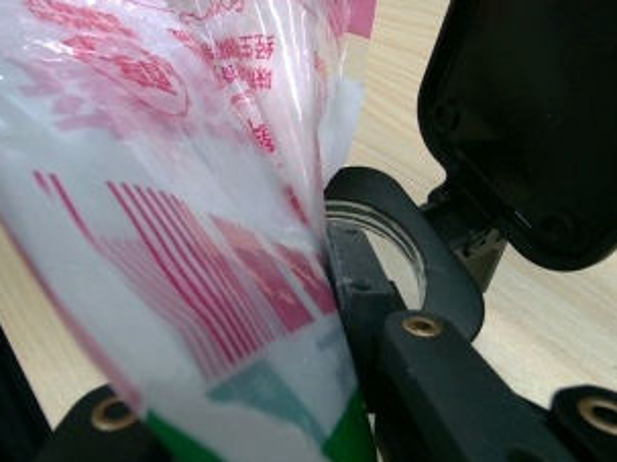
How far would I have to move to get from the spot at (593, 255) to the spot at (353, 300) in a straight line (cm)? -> 6.4 centimetres.
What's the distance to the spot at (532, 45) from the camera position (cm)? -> 10.8 centimetres.
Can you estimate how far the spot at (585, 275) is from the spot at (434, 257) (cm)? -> 12.7 centimetres.
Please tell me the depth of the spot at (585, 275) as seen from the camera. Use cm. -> 21.9 centimetres.
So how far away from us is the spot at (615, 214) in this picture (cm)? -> 10.1 centimetres.
